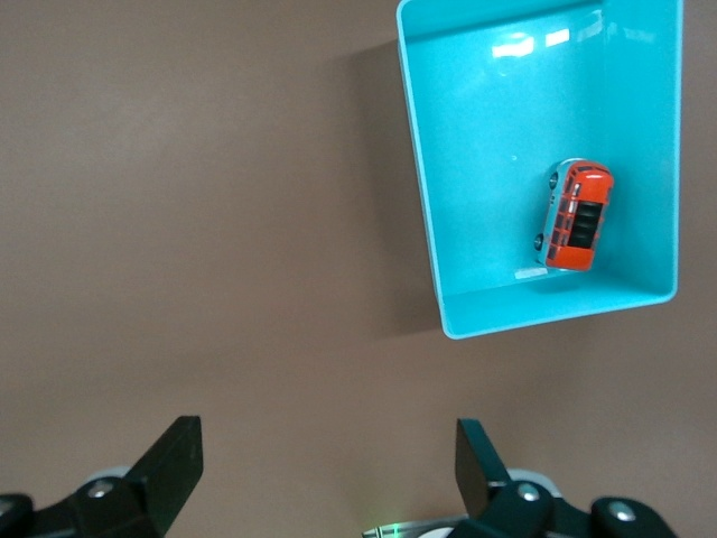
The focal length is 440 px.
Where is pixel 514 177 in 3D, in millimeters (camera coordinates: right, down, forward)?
(179, -108, 503)

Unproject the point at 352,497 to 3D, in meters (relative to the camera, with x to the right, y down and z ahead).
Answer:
(-0.013, 0.325, 0.619)

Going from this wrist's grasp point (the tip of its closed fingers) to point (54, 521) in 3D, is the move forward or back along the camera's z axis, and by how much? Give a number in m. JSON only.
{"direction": "back", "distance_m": 0.063}

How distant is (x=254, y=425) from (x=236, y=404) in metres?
0.040

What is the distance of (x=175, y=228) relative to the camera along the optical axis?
0.513m

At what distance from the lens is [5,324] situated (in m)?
0.542

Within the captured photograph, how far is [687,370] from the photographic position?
57.0 cm

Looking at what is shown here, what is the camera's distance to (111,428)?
0.585 metres

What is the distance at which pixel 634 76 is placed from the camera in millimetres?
423

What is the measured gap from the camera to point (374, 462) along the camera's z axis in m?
0.604

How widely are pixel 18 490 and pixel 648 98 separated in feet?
3.005

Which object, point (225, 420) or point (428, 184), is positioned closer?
point (428, 184)

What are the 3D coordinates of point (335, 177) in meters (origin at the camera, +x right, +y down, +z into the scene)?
(-0.029, -0.107, 0.499)

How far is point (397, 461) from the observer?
60.3cm

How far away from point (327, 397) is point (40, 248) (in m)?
0.397

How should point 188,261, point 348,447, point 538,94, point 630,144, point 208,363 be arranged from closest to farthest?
1. point 630,144
2. point 538,94
3. point 188,261
4. point 208,363
5. point 348,447

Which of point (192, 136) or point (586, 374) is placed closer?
point (192, 136)

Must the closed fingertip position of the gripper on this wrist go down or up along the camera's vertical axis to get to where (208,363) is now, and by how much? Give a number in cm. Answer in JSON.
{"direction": "down", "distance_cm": 6.1}

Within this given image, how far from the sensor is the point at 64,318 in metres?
0.541

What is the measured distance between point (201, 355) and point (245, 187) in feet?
0.739

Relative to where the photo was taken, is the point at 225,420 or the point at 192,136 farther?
the point at 225,420

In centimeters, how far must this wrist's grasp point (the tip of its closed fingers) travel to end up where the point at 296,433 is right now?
46.2

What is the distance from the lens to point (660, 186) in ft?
1.357

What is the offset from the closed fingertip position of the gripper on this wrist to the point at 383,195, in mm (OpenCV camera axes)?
(37, -147, 341)

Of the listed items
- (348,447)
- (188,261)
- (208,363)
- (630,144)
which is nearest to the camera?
(630,144)

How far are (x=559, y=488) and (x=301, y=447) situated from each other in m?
0.375

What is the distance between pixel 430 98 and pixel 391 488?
521 millimetres
